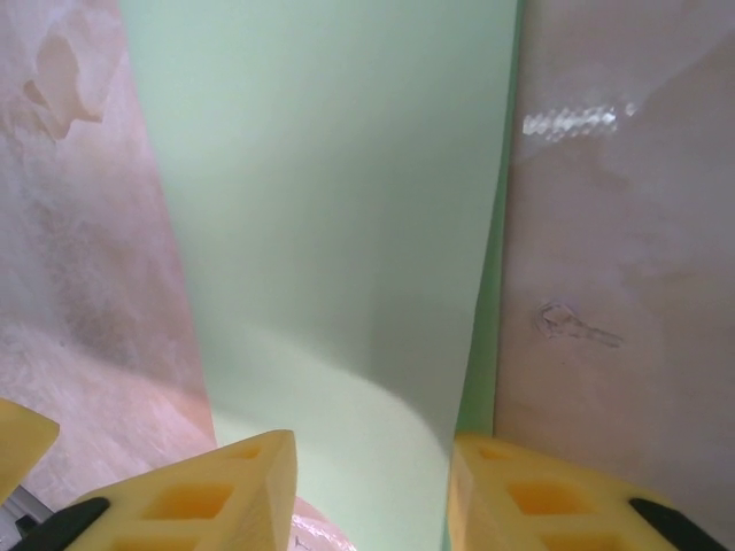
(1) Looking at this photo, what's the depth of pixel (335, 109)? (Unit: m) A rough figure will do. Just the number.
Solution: 0.09
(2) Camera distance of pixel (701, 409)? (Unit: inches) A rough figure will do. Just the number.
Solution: 3
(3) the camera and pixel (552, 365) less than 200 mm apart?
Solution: yes
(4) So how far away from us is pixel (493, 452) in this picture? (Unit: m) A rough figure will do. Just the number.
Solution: 0.08
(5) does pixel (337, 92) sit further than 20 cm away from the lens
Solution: no
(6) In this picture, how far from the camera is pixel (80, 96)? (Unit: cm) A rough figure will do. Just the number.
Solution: 13
